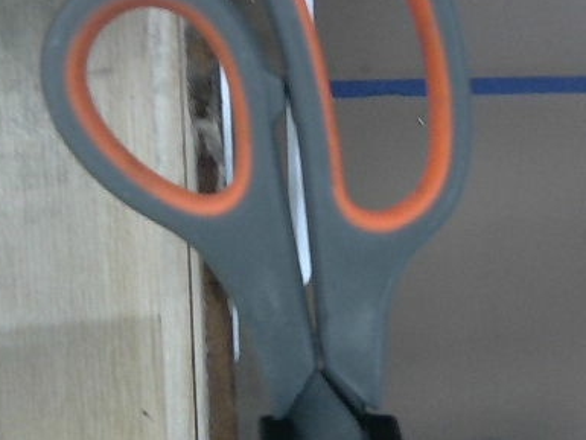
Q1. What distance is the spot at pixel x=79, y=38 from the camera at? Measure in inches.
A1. 5.4 in.

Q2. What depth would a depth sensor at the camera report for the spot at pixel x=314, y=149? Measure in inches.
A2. 5.3 in.

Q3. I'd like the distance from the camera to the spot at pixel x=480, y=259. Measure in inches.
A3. 16.6 in.

